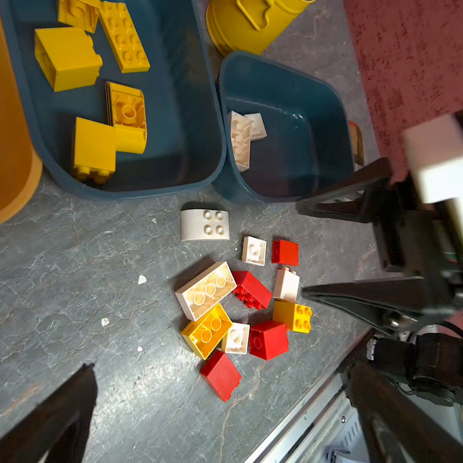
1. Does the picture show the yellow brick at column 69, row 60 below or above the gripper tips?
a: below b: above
b: above
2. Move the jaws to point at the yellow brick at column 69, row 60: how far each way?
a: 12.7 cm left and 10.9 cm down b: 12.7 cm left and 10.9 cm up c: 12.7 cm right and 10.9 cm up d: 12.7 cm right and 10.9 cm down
b: 12.7 cm left and 10.9 cm up
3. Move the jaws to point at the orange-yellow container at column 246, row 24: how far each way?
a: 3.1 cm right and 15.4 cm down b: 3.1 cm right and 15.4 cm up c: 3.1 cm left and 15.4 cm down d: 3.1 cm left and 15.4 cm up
b: 3.1 cm right and 15.4 cm up
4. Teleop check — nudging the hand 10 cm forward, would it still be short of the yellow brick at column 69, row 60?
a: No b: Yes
b: Yes
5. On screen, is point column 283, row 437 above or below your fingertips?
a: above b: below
b: below
